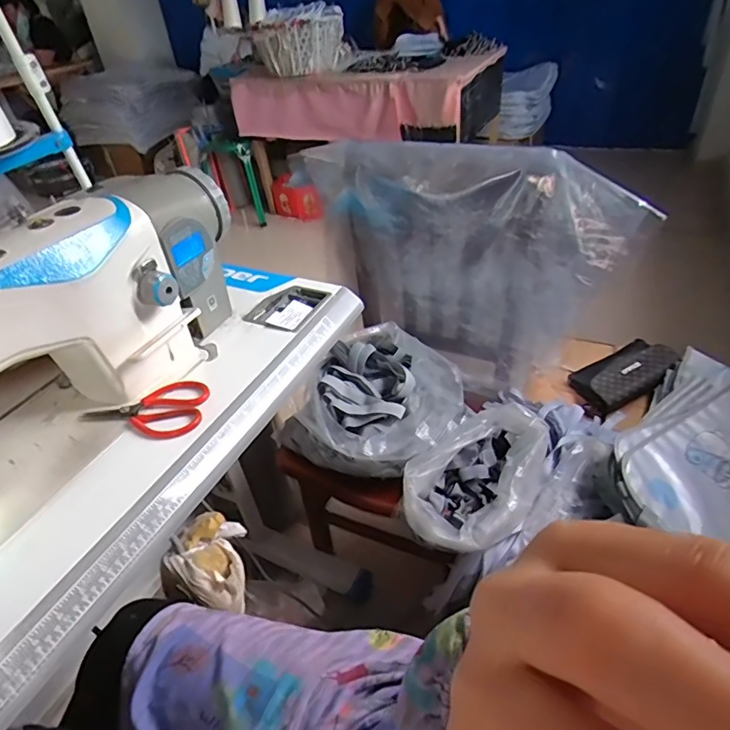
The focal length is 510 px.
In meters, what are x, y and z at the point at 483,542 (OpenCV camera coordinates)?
(0.186, 0.277, 0.799)

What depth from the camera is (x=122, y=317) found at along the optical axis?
619 millimetres

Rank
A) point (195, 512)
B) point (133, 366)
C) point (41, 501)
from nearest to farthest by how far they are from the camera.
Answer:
point (41, 501)
point (133, 366)
point (195, 512)

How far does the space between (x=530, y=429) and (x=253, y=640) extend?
0.538 metres

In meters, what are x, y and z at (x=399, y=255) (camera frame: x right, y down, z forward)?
(0.070, -0.225, 1.047)

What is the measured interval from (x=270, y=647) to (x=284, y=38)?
2383 mm

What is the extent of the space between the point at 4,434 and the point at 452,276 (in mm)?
782

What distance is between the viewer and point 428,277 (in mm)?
1046

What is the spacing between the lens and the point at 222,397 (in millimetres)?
651

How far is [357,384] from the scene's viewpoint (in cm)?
93.3

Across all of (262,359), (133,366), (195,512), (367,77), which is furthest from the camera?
(367,77)

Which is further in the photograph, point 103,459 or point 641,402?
point 641,402

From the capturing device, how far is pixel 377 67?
2.265m

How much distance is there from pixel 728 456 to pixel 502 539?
40.3cm

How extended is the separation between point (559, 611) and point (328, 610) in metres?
1.161

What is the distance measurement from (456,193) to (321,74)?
1.713 meters

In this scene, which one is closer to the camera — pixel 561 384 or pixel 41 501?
pixel 41 501

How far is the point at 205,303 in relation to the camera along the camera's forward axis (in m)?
0.734

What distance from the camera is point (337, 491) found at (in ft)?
3.145

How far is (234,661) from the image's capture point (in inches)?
21.55

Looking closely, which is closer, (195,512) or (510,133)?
(195,512)

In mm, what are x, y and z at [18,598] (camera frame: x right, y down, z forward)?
(-326, 220, 481)

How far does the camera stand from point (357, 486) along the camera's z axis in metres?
0.940
